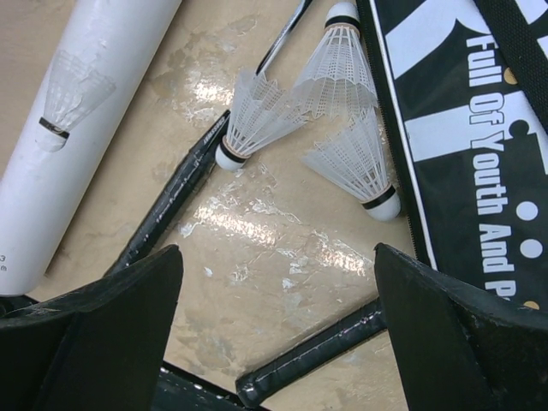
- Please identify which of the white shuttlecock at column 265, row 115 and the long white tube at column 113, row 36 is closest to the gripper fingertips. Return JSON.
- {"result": "white shuttlecock"}
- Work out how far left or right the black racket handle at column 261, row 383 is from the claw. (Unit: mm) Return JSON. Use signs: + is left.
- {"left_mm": 15}
